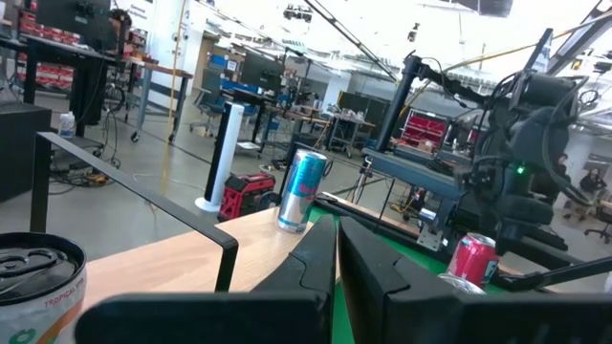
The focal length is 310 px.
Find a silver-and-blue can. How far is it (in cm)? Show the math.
Position in the image: (309, 161)
Edge pixels: (289, 231), (312, 152)
Size in pixels = √((312 - 289)² + (231 - 152)²) = 82 px
Real size ≈ 13.8 cm
Depth = focal length · real size / size in pixels = 310 · 13.8 / 82 = 52.2 cm
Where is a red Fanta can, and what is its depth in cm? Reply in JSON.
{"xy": [474, 261], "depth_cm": 49.5}
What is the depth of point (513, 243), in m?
0.456
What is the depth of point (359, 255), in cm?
7.6
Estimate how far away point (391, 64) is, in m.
4.706
